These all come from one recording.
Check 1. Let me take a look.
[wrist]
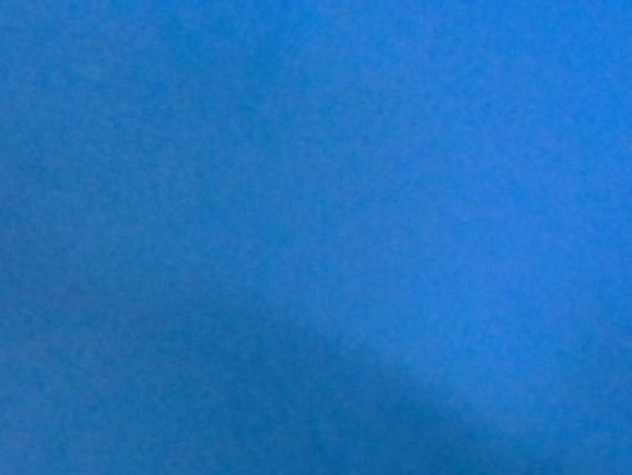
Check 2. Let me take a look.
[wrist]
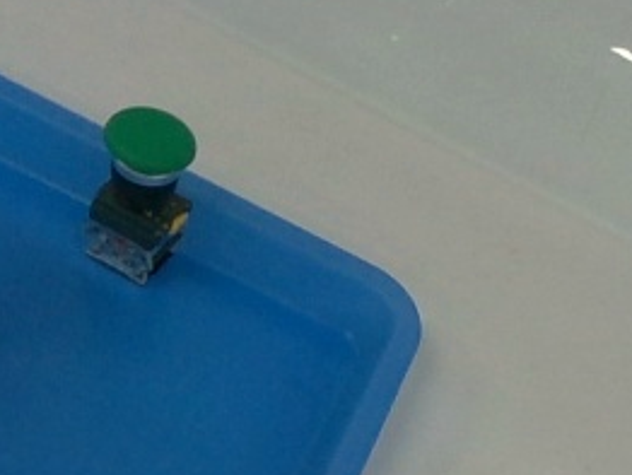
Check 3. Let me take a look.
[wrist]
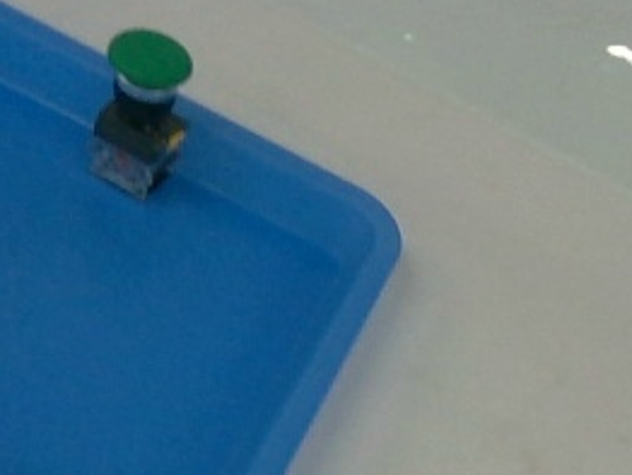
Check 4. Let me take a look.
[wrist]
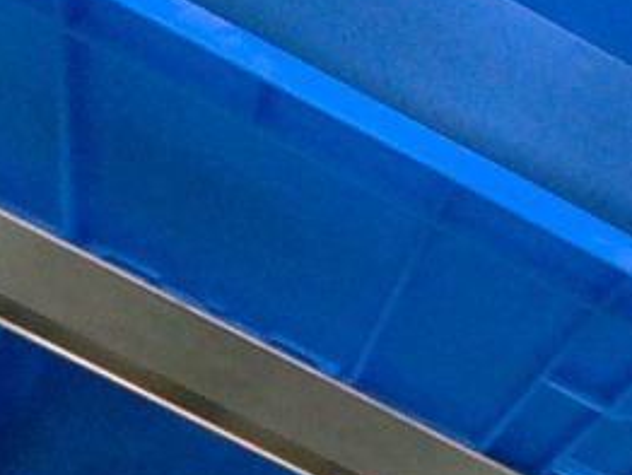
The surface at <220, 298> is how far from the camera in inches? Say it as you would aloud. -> sixteen inches
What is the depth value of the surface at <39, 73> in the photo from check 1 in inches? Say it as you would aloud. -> six inches
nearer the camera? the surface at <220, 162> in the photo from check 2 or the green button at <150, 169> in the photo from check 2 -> the green button at <150, 169> in the photo from check 2
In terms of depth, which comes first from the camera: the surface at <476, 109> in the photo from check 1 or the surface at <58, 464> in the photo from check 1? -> the surface at <58, 464> in the photo from check 1
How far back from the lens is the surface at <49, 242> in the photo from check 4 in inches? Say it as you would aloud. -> sixteen inches
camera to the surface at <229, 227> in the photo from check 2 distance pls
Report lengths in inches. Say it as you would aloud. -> nineteen inches
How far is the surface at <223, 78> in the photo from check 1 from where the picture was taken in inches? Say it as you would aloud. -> six inches
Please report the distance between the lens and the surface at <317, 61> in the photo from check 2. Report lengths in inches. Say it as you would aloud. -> twenty-five inches
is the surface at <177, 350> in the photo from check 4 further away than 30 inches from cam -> no
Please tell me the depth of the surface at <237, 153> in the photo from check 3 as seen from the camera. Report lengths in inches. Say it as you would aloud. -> twenty inches
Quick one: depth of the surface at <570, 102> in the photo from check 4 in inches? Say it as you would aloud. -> twenty-two inches
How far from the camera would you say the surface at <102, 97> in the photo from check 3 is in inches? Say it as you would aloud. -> twenty inches
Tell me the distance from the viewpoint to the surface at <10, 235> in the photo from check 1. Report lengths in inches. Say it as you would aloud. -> six inches
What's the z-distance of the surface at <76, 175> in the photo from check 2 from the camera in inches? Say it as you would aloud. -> nineteen inches
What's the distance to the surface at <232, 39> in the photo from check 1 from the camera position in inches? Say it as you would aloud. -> six inches
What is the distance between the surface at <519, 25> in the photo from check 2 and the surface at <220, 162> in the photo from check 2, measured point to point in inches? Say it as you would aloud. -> eight inches
